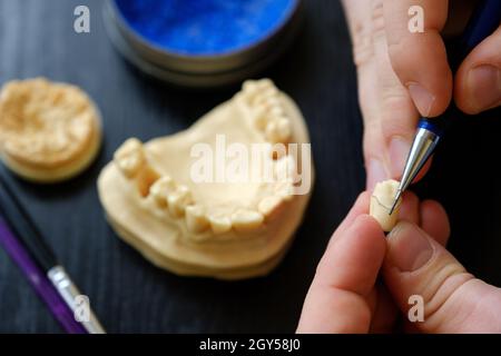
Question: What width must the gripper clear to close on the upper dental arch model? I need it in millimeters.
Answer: 60 mm

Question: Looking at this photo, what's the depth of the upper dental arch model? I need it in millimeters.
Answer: 302 mm

